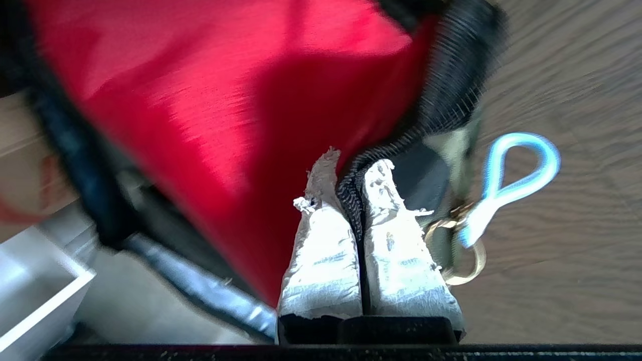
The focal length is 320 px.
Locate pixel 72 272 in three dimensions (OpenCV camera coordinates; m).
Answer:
(-0.484, 0.172, 0.622)

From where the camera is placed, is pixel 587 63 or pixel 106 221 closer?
pixel 587 63

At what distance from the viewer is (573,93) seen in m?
0.228

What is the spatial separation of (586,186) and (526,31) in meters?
0.132

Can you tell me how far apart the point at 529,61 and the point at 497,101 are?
0.034m

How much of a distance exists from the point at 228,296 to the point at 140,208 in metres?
0.114

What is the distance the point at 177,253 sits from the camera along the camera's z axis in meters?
0.301

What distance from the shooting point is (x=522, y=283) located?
1.090ft

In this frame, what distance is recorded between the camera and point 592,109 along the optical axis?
0.228 metres

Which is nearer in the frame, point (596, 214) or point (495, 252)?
point (596, 214)

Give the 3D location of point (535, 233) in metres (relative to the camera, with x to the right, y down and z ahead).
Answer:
(0.197, 0.047, 0.297)

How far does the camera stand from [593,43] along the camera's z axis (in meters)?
0.210

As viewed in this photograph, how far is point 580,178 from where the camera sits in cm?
25.5

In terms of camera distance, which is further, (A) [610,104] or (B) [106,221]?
(B) [106,221]

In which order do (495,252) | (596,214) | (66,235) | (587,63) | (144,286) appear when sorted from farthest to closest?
(144,286) → (66,235) → (495,252) → (596,214) → (587,63)

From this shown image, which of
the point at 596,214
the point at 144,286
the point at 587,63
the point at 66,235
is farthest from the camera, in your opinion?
the point at 144,286

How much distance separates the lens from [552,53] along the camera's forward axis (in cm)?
22.2

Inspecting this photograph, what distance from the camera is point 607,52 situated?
0.209 m

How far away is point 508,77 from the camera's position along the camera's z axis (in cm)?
24.3

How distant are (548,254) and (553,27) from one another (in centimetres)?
20.1

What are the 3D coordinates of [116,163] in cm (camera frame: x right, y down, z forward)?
(-17.9, -1.7, 27.9)

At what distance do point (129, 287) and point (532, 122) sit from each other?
1141 millimetres

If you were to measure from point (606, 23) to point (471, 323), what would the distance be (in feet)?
1.103
